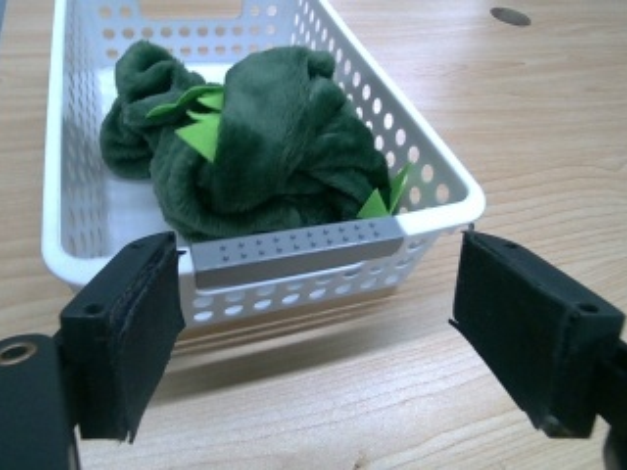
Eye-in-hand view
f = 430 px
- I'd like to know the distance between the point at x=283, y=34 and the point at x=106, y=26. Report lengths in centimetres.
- Straight line: 13.6 centimetres.
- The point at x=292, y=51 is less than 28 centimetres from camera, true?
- yes
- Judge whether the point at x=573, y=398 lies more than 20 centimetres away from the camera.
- no
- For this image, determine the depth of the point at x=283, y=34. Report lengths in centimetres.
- Looks like 34.7 centimetres.
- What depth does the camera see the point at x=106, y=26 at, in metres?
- Estimated at 0.296 metres.
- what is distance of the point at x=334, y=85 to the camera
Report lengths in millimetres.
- Its depth is about 199 millimetres.
